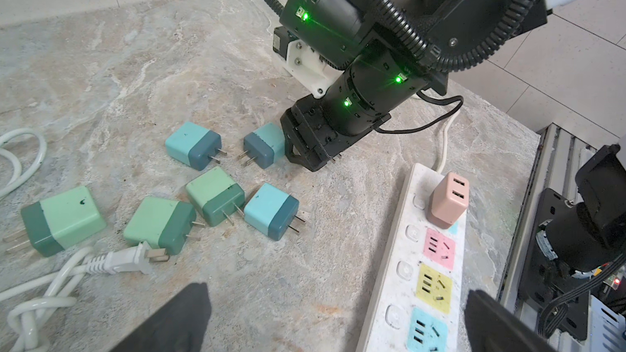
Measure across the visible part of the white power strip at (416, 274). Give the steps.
Actual size ~ 8.3 cm
Endpoints: (380, 264), (460, 287)
Size in the image = sqrt((460 - 380)**2 + (287 - 264)**2) = 83 px
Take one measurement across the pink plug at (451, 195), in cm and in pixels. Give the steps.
Actual size ~ 5.8 cm
Endpoints: (436, 224), (462, 177)
Size in the image = sqrt((462 - 436)**2 + (224 - 177)**2) = 54 px
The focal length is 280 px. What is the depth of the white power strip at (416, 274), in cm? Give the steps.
Distance from the camera = focal length * actual size / size in the image = 280 * 8.3 / 83 = 28.0 cm
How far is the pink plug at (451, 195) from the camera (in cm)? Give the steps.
Distance from the camera = focal length * actual size / size in the image = 280 * 5.8 / 54 = 30.1 cm
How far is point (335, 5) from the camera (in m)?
0.196
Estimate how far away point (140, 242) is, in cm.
24.6
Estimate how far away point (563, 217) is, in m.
0.349
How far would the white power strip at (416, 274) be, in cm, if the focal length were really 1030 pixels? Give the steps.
Distance from the camera = focal length * actual size / size in the image = 1030 * 8.3 / 83 = 103.0 cm
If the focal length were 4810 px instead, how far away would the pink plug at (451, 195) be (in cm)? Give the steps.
Distance from the camera = focal length * actual size / size in the image = 4810 * 5.8 / 54 = 516.6 cm
